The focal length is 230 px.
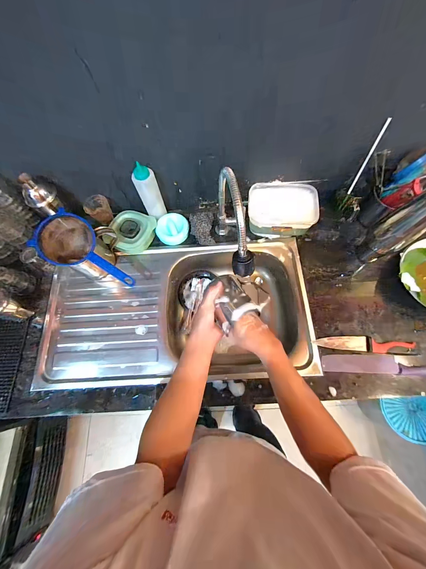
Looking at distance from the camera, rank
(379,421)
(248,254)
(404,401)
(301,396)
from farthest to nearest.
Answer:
(379,421), (404,401), (248,254), (301,396)

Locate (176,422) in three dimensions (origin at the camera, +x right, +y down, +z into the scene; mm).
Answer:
(-62, 233, 386)

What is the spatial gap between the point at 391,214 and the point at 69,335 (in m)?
0.889

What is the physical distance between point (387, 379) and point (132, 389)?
2.074ft

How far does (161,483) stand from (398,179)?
852mm

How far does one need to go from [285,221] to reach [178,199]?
1.123 ft

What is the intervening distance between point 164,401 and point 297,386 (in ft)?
0.755

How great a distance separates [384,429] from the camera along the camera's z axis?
1.296 metres

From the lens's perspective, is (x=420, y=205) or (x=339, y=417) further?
(x=339, y=417)

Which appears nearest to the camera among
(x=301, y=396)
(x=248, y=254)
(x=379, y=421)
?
(x=301, y=396)

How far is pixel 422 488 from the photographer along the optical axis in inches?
45.56

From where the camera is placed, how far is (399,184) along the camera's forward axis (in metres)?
0.619

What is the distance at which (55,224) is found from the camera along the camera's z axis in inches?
23.56

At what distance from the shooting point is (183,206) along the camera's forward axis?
2.499 ft

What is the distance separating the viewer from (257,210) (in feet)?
2.240

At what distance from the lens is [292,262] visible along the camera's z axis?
682 mm

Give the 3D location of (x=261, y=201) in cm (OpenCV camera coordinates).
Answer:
(14.7, -25.0, 68.9)

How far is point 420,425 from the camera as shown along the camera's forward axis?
3.446 feet

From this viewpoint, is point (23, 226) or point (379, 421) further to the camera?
point (379, 421)

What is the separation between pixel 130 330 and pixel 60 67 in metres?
0.751

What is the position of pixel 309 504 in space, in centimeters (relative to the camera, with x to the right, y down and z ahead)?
(11.6, 26.4, 27.3)

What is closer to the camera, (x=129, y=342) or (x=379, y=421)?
(x=129, y=342)

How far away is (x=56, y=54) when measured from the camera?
60.4cm
